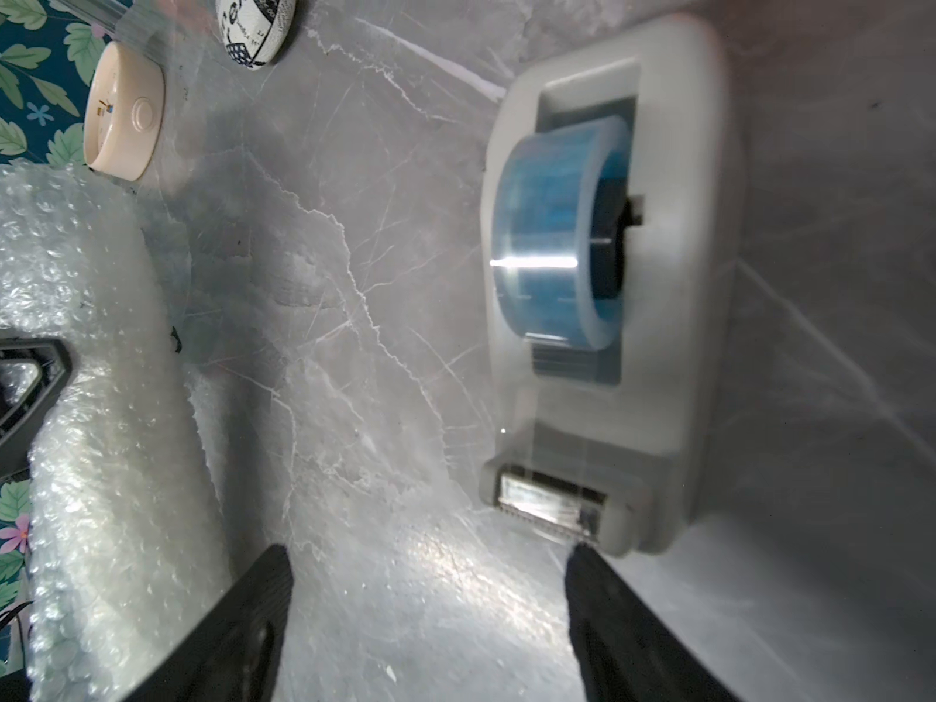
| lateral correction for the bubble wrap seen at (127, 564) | left |
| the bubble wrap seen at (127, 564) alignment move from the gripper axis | left by 13 centimetres, down by 7 centimetres |
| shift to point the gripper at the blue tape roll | right by 3 centimetres, up by 8 centimetres |
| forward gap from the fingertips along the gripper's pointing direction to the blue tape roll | 2 centimetres |
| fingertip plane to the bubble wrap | 5 centimetres |
